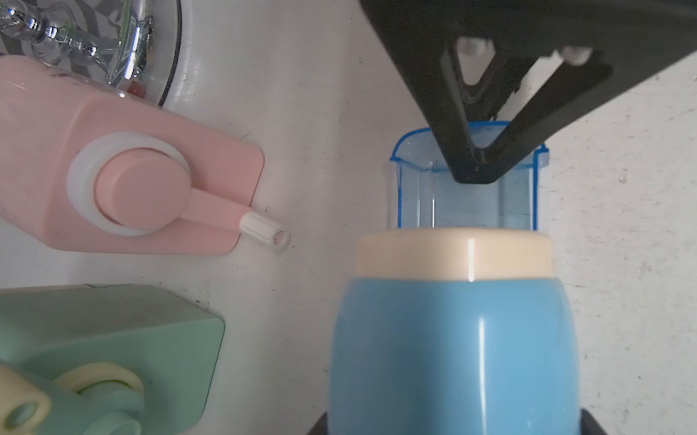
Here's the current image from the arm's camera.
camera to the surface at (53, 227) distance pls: 14.5 centimetres
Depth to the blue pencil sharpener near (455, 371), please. 6.4 centimetres
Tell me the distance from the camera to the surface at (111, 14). 24.7 centimetres
